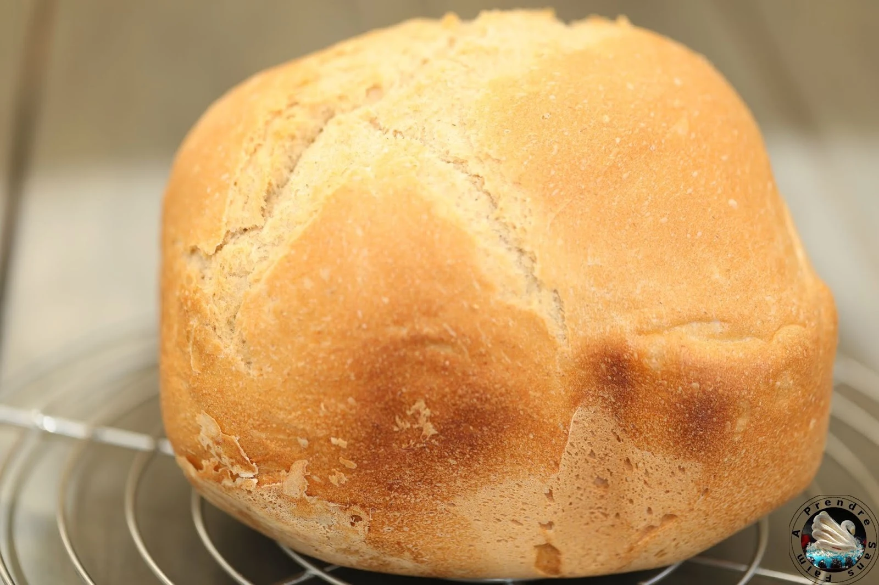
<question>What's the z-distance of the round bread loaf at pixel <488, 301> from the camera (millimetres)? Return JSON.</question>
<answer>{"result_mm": 344}</answer>
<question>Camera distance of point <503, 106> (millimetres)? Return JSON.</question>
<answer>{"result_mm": 361}</answer>
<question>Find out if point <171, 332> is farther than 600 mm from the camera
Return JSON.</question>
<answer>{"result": false}</answer>
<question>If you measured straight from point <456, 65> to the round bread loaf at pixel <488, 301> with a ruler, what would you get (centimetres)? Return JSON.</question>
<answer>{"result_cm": 7.6}</answer>
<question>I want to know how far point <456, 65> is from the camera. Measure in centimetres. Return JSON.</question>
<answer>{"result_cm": 37.8}</answer>
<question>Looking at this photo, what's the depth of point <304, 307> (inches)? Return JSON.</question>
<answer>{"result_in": 13.7}</answer>
